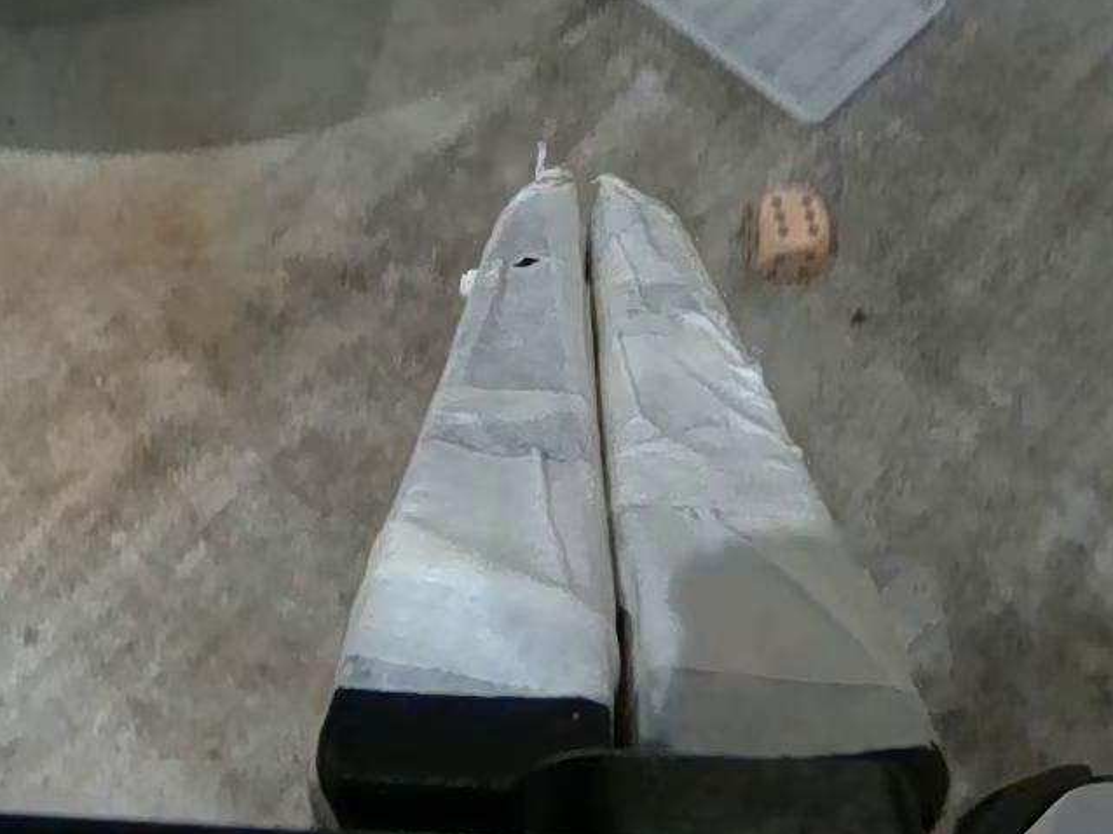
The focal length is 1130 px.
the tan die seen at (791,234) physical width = 6.1 cm
